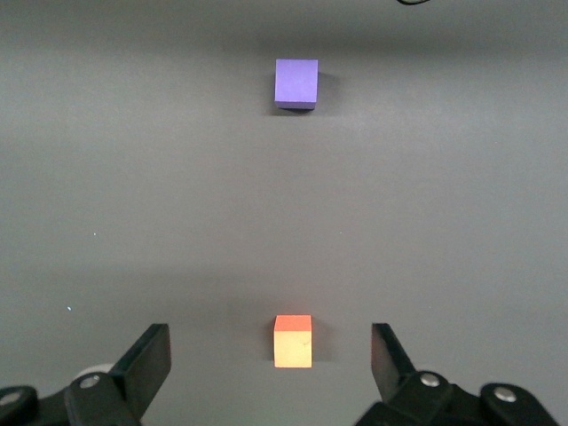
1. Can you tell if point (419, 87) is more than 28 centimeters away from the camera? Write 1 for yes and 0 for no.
1
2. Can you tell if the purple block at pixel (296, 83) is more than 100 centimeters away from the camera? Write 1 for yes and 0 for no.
0
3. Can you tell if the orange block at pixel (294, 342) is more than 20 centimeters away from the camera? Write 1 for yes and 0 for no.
1
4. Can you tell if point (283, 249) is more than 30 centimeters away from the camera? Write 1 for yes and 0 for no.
1
